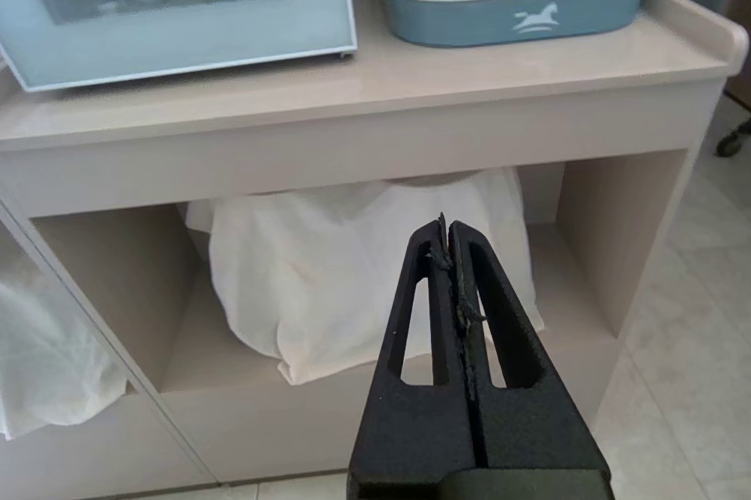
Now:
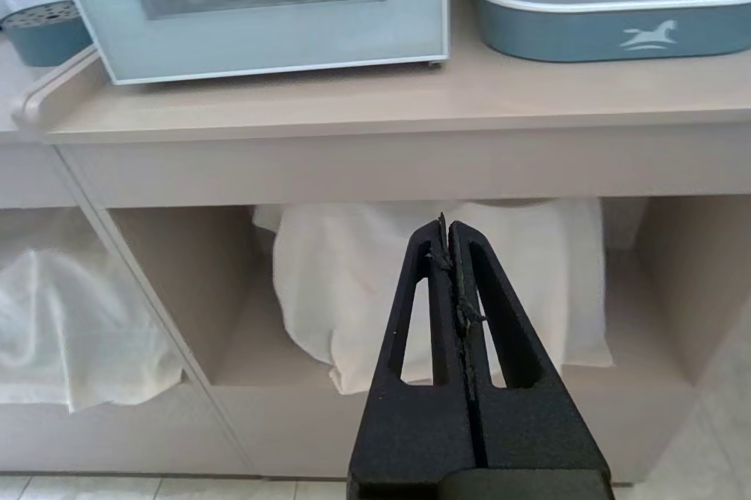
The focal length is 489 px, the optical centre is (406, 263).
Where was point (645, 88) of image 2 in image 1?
[537, 65]
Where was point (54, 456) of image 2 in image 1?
out of view
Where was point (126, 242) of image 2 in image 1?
[54, 252]
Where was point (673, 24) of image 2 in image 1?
[555, 7]
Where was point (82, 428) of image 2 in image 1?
[23, 457]
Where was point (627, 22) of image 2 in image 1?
[517, 7]
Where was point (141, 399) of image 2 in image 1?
[84, 417]
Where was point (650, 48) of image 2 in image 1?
[538, 29]
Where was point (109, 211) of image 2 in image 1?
[32, 221]
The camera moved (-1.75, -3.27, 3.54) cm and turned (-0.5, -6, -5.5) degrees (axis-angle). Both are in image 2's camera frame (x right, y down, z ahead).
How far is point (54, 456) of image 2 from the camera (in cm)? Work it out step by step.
Same point in image 1: out of view, so can't triangulate
Depth ≈ 107.2 cm
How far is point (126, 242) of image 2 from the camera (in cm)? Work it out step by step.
Same point in image 1: (54, 252)
Lens distortion: small
With the camera's turn undone = (54, 252) rotated by (0.5, 6, 5.5) degrees = (129, 219)
Disparity in y = 219 - 242 = -23 px
Pixels from centre = 219 - 263 = -44 px
Depth = (focal length * move down - pixels from centre * move ahead) / disparity = (489 * (-3.27) - (-44) * 3.54) / (-23) = (-1599.03 - (-155.76)) / (-23) = -1443.27 / (-23) = 62.8 cm
